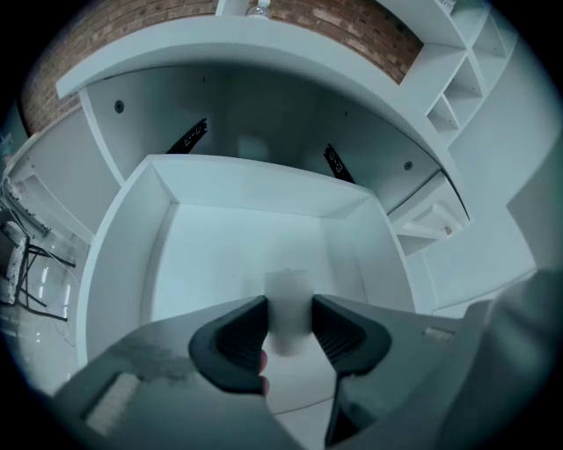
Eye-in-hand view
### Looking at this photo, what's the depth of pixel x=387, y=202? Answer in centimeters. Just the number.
18

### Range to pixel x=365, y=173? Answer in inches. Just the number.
9

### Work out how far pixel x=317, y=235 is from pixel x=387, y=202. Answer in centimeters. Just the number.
13

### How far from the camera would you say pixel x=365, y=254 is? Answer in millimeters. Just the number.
189

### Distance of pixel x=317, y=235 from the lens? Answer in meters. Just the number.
0.20

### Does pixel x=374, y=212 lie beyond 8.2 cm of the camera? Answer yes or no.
Yes.

